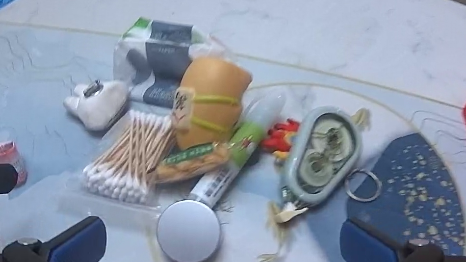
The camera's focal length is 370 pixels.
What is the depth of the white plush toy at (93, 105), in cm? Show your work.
Actual size ≈ 4.7 cm
Opposite edges: (79, 121), (117, 80)
Size in the image = sqrt((117 - 79)^2 + (121 - 80)^2) = 56 px
Depth = focal length * actual size / size in the image = 370 * 4.7 / 56 = 31.1 cm
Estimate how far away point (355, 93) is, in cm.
33.0
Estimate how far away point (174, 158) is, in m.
0.24
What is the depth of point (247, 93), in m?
0.33
